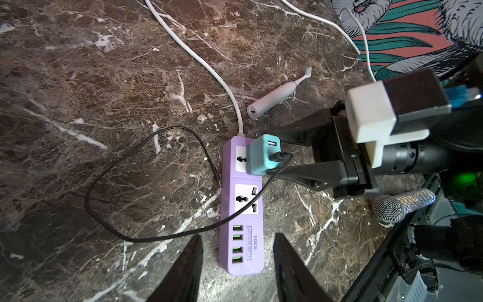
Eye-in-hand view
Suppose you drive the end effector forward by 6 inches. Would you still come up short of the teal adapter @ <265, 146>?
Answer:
nope
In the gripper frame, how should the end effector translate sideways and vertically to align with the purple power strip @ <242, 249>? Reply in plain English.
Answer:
Move the gripper 0.2 inches to the right and 4.0 inches down.
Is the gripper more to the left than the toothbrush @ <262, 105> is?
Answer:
yep
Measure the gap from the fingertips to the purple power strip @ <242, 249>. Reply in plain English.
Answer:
4.8 inches.
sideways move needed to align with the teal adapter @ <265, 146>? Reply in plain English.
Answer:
Just about 1.3 inches to the right.
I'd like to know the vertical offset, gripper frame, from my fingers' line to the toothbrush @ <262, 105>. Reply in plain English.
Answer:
Shift 0.6 inches up to line up.
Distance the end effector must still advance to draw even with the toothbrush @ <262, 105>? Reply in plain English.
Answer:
I'd say 8.9 inches.
